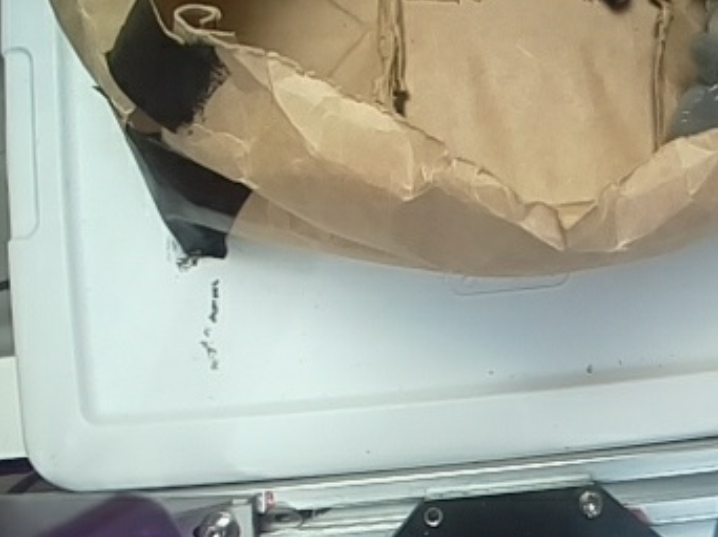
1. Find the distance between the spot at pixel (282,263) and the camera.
28.0 centimetres
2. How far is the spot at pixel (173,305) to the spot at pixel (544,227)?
17.9 centimetres
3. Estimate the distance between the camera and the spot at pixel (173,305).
28.5 centimetres
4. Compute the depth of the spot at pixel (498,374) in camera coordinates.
26.5 centimetres
